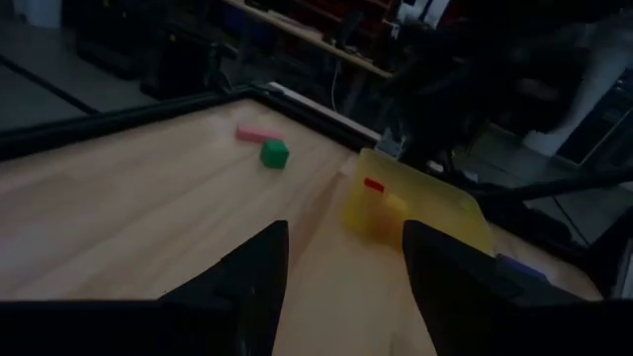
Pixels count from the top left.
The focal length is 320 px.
Prompt: what's the side-to-side gap from the fingers to the pink bar at (256, 133)
(Unit: mm) Use a full sentence.
Response: The left/right displacement of the pink bar at (256, 133) relative to the tool tip is 111 millimeters left.

Prompt: Camera-to-pink bar at (256, 133) range in mm? Use a full sentence.
Response: In camera coordinates, the pink bar at (256, 133) has a depth of 510 millimeters.

